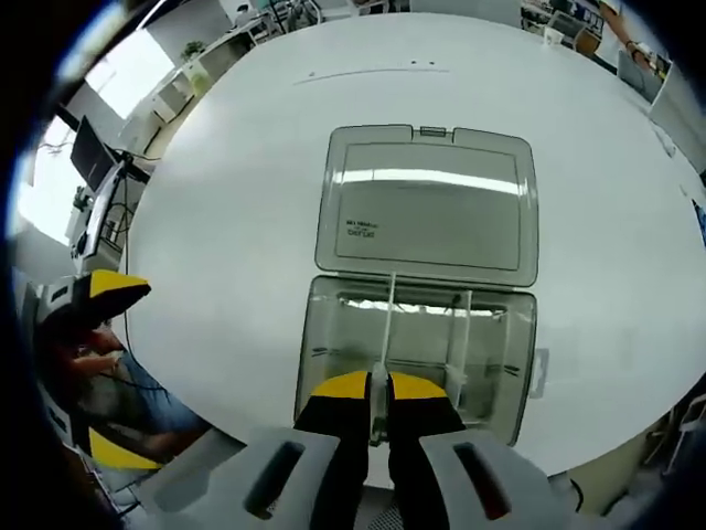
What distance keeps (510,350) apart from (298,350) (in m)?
0.186

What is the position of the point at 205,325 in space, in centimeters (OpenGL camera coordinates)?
(-20.0, -6.9, -22.3)

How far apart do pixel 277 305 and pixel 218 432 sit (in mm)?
195

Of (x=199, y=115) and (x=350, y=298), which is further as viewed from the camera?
(x=199, y=115)

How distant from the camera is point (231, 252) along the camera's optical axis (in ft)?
0.791

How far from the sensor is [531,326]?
0.126m

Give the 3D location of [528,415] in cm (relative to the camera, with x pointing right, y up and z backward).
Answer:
(14.4, -13.4, -14.3)

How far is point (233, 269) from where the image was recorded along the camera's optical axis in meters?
0.234

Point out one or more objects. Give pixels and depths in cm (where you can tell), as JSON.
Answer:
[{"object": "clear box", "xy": [417, 342]}, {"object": "divider", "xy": [387, 320], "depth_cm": 18.4}]

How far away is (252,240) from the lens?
239mm

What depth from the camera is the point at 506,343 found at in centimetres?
16.7

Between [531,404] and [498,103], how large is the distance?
383 millimetres

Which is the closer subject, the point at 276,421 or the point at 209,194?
the point at 276,421

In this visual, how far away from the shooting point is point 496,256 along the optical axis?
14.6 cm

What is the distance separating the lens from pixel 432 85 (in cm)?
26.7

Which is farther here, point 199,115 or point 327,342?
point 199,115

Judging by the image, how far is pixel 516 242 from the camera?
14.2cm

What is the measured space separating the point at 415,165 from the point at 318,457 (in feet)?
0.579
